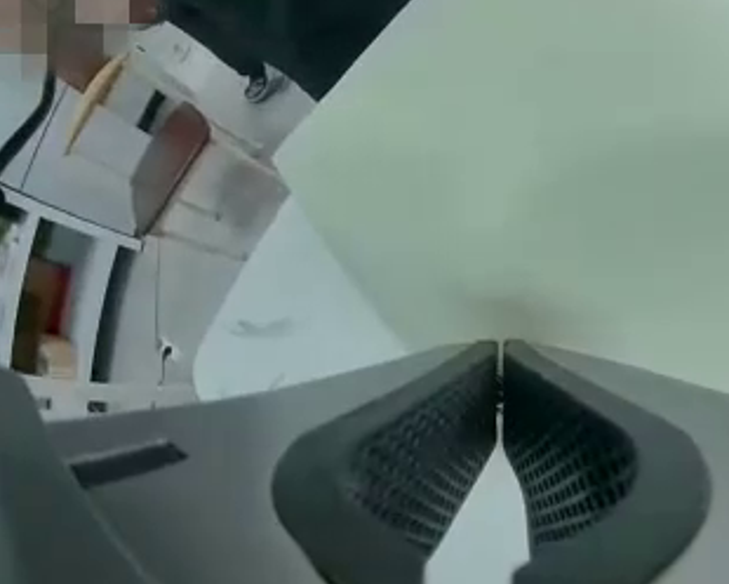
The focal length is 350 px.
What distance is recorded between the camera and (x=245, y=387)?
0.25 m

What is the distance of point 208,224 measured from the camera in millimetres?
1429

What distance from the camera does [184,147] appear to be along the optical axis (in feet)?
3.03

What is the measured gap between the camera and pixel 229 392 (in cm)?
25.5

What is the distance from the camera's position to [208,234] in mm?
1424

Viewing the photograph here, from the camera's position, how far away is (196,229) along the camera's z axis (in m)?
1.46
